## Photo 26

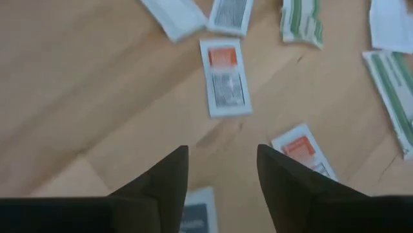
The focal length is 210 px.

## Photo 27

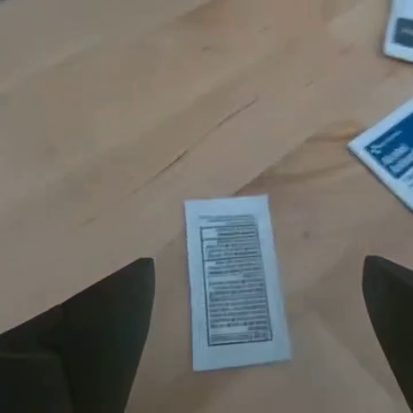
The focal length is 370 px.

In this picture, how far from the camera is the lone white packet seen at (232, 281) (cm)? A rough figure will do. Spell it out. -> thirteen centimetres
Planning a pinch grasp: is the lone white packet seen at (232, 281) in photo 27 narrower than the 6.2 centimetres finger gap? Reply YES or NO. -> YES
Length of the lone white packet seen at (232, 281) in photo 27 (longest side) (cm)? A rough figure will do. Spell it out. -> six centimetres
